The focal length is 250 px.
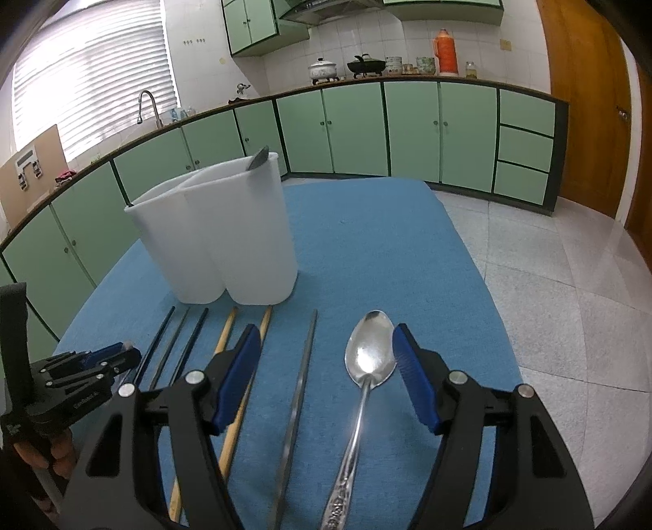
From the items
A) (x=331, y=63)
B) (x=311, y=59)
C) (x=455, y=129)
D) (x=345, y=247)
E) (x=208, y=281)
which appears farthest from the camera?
(x=311, y=59)

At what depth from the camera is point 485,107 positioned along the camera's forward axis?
1.005 m

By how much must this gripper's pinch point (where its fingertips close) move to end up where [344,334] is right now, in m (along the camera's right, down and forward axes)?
(0.012, 0.016, 0.058)

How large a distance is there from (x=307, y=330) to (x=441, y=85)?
156.5 cm

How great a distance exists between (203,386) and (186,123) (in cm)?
166.5

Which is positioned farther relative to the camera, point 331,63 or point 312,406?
point 331,63

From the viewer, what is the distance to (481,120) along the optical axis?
1.070 metres

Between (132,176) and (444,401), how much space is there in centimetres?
157.1

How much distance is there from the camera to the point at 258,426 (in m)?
0.136

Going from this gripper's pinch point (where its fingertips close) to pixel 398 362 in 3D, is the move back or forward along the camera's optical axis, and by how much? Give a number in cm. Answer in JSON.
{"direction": "back", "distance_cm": 2.4}

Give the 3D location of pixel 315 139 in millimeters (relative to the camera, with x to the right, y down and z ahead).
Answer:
(-99, -996, 1781)

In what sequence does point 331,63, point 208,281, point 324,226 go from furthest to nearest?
point 331,63, point 324,226, point 208,281

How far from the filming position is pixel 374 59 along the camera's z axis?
1309 mm

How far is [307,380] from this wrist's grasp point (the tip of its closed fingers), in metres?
0.056

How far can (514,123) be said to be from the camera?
95.2 centimetres

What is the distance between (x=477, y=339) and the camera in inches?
6.33

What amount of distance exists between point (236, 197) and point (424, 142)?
1.574m

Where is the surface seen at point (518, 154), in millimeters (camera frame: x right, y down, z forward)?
(1133, -665, 1053)

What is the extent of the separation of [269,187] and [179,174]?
1488mm

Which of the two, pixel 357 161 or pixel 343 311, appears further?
pixel 357 161

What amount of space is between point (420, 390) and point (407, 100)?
1651 mm

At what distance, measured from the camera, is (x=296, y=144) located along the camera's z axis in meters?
1.900

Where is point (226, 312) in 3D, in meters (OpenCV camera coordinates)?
(-0.097, 0.044, 0.223)

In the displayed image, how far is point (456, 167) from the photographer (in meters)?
1.352

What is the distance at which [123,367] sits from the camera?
0.502 feet

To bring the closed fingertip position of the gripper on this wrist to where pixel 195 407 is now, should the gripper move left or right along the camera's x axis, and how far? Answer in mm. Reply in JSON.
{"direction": "left", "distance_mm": 40}

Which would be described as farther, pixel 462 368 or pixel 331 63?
pixel 331 63
